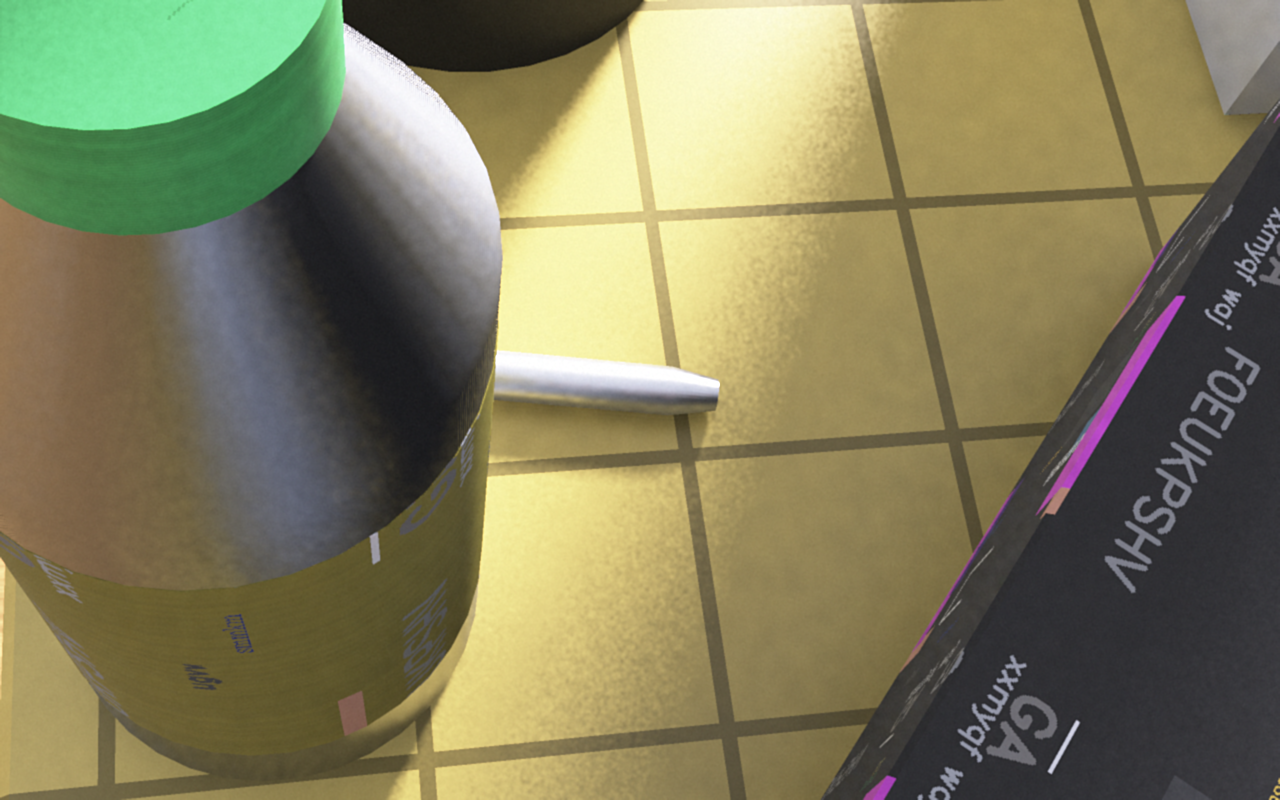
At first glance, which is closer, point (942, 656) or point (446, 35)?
point (942, 656)

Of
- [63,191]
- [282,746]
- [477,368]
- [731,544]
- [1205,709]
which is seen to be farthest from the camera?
[731,544]

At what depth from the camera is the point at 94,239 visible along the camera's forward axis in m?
0.119

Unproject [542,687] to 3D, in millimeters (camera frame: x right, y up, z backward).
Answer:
(-13, -40, -226)

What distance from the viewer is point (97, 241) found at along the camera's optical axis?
119 millimetres

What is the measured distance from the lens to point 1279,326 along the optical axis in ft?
0.618

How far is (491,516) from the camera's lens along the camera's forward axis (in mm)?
236

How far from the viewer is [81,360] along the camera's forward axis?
12.5 centimetres

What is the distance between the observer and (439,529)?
0.167 metres

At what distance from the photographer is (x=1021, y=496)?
22.2 centimetres

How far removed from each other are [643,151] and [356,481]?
0.138 metres

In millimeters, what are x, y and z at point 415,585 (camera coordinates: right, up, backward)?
(-24, -20, -173)

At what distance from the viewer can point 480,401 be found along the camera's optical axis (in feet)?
0.511

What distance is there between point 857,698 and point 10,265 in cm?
14.3

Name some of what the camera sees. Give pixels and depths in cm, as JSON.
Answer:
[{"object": "plug", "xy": [602, 384], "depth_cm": 23.9}]

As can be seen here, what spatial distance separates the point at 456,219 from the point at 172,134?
0.127 feet

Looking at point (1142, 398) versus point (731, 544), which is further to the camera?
point (731, 544)
